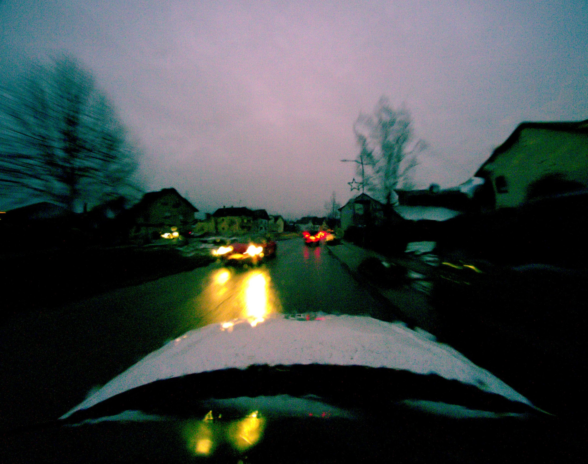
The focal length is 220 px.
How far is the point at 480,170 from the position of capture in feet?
71.6

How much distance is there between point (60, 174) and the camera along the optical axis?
954 centimetres

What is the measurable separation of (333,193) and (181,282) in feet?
72.3

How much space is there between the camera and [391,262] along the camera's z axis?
7725 mm

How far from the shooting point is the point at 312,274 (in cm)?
756

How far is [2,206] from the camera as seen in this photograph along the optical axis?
8113mm

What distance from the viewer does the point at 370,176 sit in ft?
22.6

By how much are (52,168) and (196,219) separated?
28652mm

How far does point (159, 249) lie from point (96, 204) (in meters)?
5.53

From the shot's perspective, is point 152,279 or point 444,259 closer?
point 444,259

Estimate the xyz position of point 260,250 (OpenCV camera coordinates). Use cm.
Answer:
(-182, 96, 1073)

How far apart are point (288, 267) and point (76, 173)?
1058 centimetres

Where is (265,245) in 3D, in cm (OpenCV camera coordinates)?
(-166, 74, 1109)

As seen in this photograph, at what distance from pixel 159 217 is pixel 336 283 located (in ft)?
173

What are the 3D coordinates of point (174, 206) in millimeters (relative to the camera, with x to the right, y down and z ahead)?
(-28771, -5576, 51173)

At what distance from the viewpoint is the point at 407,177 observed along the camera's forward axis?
23.6 feet

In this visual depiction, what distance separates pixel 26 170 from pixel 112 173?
3.20 meters

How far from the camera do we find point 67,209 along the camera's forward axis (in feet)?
31.8

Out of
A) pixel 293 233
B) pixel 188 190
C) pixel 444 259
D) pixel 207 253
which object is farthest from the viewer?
pixel 293 233

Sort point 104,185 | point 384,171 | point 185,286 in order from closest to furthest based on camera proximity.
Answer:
1. point 185,286
2. point 384,171
3. point 104,185

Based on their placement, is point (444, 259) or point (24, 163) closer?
point (444, 259)

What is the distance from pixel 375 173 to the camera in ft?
23.9

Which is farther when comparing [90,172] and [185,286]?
[90,172]
